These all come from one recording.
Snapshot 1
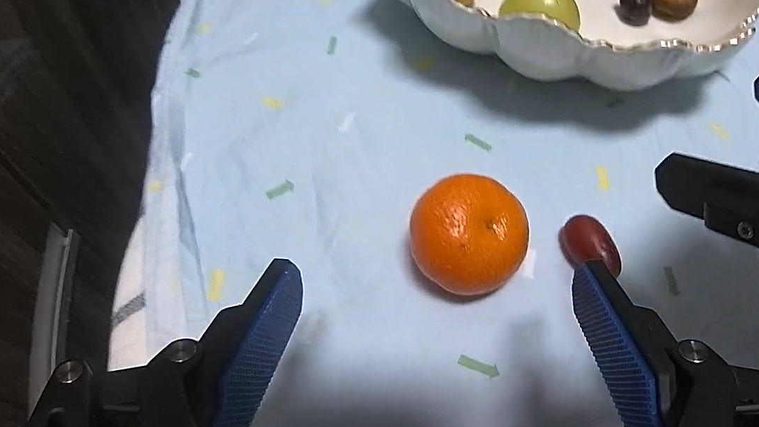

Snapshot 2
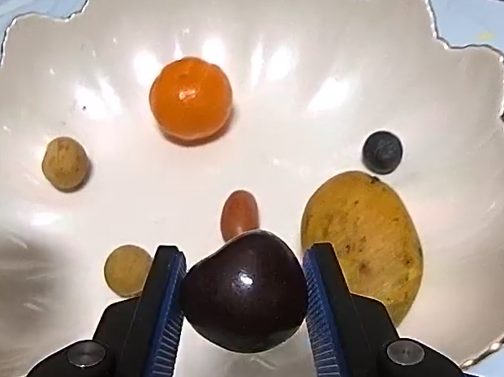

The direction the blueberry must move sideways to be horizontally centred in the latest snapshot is left.
